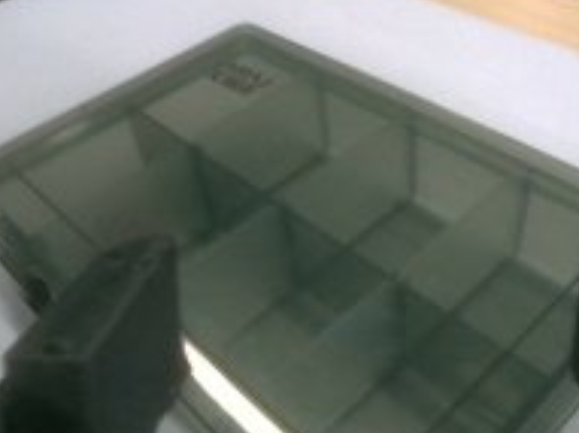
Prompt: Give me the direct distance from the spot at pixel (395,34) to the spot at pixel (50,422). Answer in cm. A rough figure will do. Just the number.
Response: 33

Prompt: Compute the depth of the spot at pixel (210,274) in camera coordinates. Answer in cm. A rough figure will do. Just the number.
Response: 20

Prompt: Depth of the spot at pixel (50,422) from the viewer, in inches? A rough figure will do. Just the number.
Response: 3

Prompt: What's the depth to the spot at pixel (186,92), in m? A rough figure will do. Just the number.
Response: 0.27

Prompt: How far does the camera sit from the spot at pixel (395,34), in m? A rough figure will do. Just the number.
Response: 0.36

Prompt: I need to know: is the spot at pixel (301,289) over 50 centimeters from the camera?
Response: no

